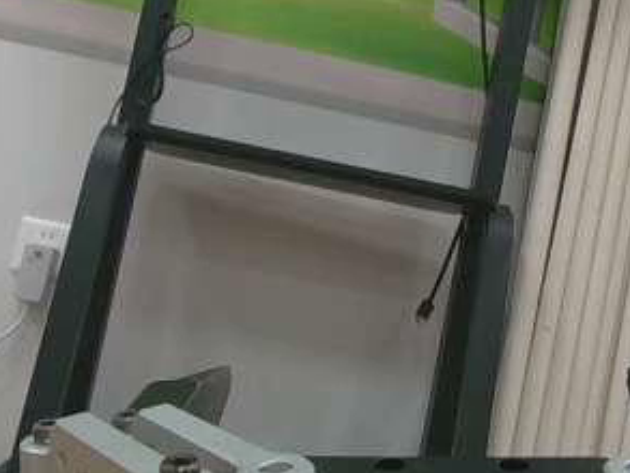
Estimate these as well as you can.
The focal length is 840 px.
- what depth is point 194,254 at
Tell me briefly.
- Point 194,254 appears at a camera distance of 4.4 feet.
- What's the range from the camera to point 560,18? Tell me briefly.
- Looking through the camera, point 560,18 is about 4.2 feet away.
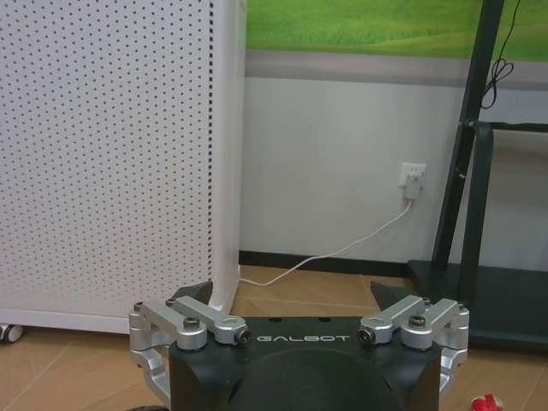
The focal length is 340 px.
- what depth is point 420,229 at
Tell me briefly.
- Point 420,229 appears at a camera distance of 4.0 feet.
- What's the range from the camera to point 109,349? Tell me briefly.
- Looking through the camera, point 109,349 is about 2.7 feet away.
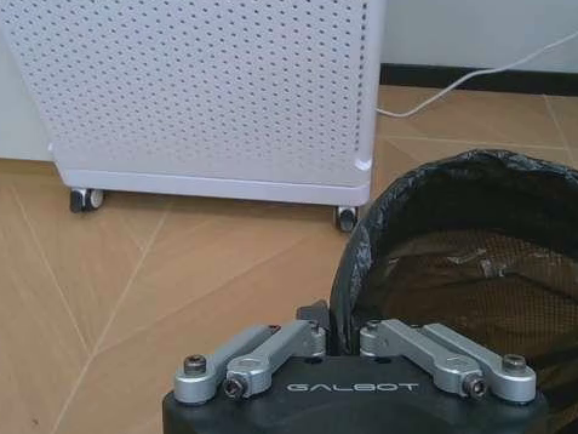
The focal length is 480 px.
- what depth is point 389,11 at
Tell me briefly.
- Point 389,11 appears at a camera distance of 3.6 feet.
- What's the range from the camera to point 149,205? Tell me briefly.
- Looking through the camera, point 149,205 is about 3.0 feet away.
